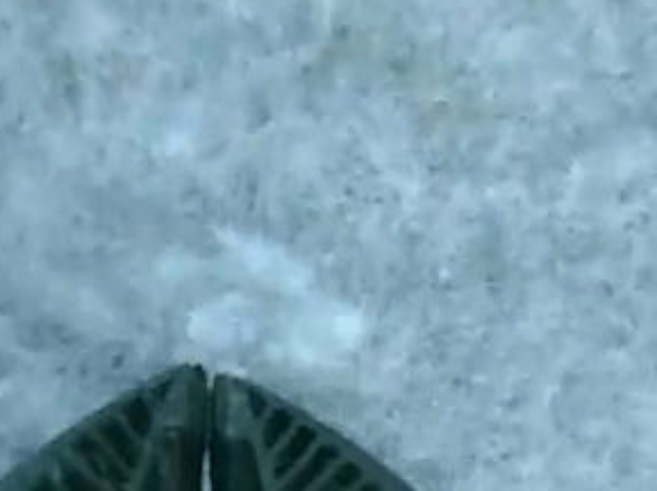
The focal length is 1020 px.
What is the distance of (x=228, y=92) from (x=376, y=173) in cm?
2.4

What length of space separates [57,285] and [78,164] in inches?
0.67

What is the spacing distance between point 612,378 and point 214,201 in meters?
0.06

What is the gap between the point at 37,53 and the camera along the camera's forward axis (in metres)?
0.14

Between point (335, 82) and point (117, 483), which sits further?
point (335, 82)

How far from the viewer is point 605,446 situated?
13.8cm

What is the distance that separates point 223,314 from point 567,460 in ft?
0.16

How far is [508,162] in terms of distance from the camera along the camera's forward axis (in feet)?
0.47

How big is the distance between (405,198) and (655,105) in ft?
0.12

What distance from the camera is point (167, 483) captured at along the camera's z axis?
0.369ft

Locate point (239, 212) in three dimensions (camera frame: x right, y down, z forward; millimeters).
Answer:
(-12, -5, 140)

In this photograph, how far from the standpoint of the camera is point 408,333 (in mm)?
139

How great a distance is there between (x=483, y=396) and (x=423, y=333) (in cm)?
1.1

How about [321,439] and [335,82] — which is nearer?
[321,439]

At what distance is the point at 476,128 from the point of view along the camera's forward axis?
142mm

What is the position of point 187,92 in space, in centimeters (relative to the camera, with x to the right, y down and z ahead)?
(-2.0, -2.1, 14.2)

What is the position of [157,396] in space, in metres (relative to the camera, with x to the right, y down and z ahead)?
(-0.020, 0.018, 0.120)

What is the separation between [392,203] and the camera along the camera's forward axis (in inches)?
5.55

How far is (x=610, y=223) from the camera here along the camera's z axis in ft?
0.46

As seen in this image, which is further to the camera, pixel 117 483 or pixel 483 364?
pixel 483 364

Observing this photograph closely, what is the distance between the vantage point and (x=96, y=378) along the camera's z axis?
0.452ft
